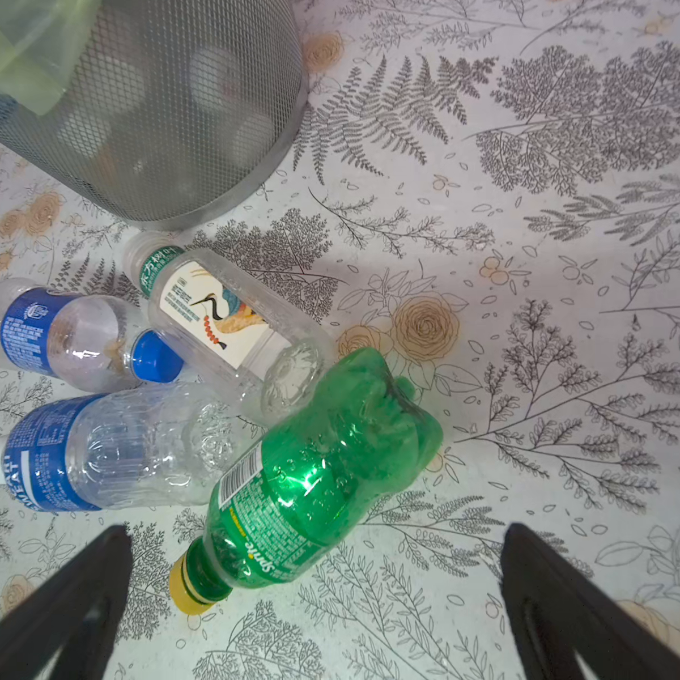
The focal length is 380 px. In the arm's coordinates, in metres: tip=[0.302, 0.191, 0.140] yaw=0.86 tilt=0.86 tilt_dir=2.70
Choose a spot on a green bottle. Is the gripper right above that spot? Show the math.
Green bottle: at (351, 449)
Spot straight below the gripper: (368, 517)
Gap right in the image ~ -0.002 m
Gap up in the image ~ 0.026 m
Image right, in the arm's axes = (cos(yaw), sin(yaw)) = (cos(0.86), sin(0.86)) = (0.652, 0.758)
Image up, in the arm's axes = (-sin(yaw), cos(yaw)) = (-0.758, 0.652)
Move = gap right * image right + gap up * image up = -0.002 * (0.652, 0.758) + 0.026 * (-0.758, 0.652) = (-0.021, 0.015) m
Goal = tip + move = (0.302, 0.191) + (-0.021, 0.015) = (0.281, 0.206) m
Length of the move = sqrt((-0.021)**2 + 0.015**2) = 0.026 m
Lined up (within 0.02 m)? 0.026 >= 0.02, so no
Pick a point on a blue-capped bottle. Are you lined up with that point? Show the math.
Blue-capped bottle: at (86, 341)
Spot straight below the gripper: (368, 517)
Gap right in the image ~ -0.172 m
Gap up in the image ~ 0.093 m
Image right, in the arm's axes = (cos(yaw), sin(yaw)) = (cos(0.86), sin(0.86)) = (0.652, 0.758)
Image up, in the arm's axes = (-sin(yaw), cos(yaw)) = (-0.758, 0.652)
Move = gap right * image right + gap up * image up = -0.172 * (0.652, 0.758) + 0.093 * (-0.758, 0.652) = (-0.183, -0.070) m
Goal = tip + move = (0.302, 0.191) + (-0.183, -0.070) = (0.119, 0.121) m
Length of the move = sqrt((-0.183)**2 + (-0.070)**2) = 0.196 m
Lined up (within 0.02 m)? 0.196 >= 0.02, so no
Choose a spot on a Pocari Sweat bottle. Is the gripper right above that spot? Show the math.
Pocari Sweat bottle: at (147, 445)
Spot straight below the gripper: (368, 517)
Gap right in the image ~ -0.107 m
Gap up in the image ~ 0.031 m
Image right, in the arm's axes = (cos(yaw), sin(yaw)) = (cos(0.86), sin(0.86)) = (0.652, 0.758)
Image up, in the arm's axes = (-sin(yaw), cos(yaw)) = (-0.758, 0.652)
Move = gap right * image right + gap up * image up = -0.107 * (0.652, 0.758) + 0.031 * (-0.758, 0.652) = (-0.093, -0.061) m
Goal = tip + move = (0.302, 0.191) + (-0.093, -0.061) = (0.209, 0.130) m
Length of the move = sqrt((-0.093)**2 + (-0.061)**2) = 0.111 m
Lined up (within 0.02 m)? 0.111 >= 0.02, so no
